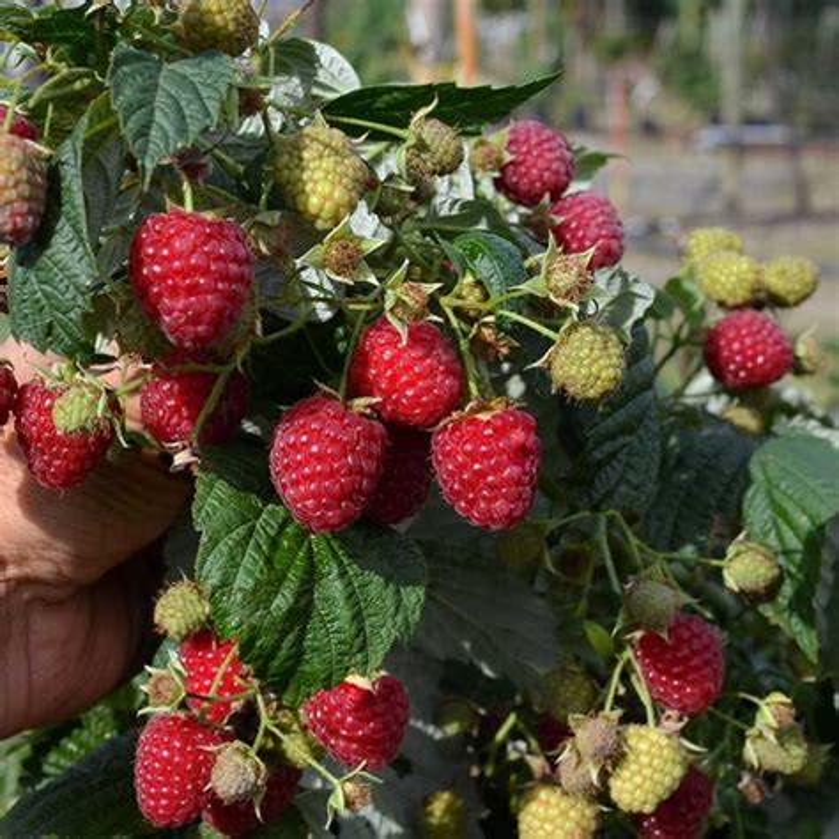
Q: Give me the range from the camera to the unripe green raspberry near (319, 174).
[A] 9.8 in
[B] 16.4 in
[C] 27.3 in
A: [B] 16.4 in
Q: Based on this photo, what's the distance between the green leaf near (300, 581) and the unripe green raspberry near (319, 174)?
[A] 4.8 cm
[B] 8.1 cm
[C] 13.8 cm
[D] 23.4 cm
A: [B] 8.1 cm
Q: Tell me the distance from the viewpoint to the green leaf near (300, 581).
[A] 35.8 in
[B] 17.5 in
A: [B] 17.5 in
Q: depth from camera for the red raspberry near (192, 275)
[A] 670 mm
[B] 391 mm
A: [B] 391 mm
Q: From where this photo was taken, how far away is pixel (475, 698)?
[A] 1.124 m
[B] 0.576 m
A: [B] 0.576 m
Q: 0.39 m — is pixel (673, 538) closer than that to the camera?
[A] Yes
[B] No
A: [B] No
